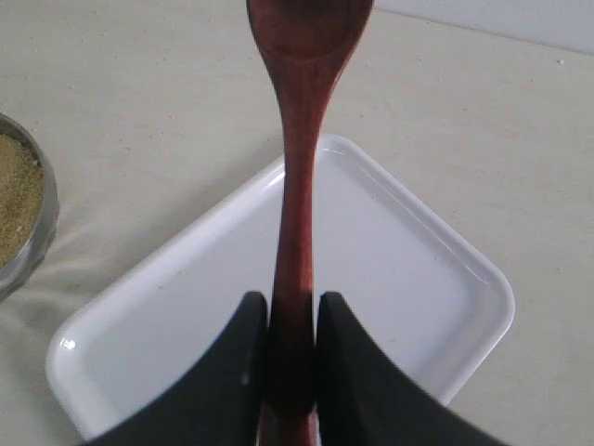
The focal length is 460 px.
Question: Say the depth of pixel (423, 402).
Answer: Roughly 2.8 inches from the viewpoint.

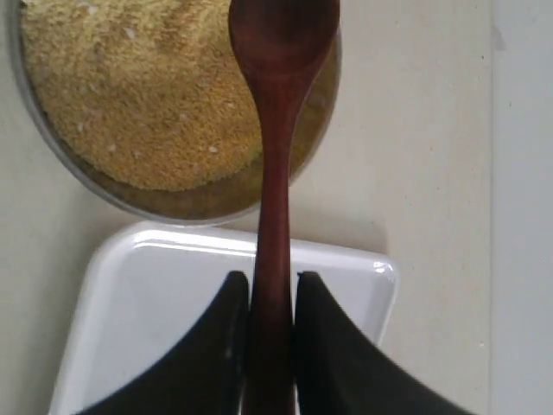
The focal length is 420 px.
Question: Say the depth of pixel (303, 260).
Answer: Roughly 12.1 inches from the viewpoint.

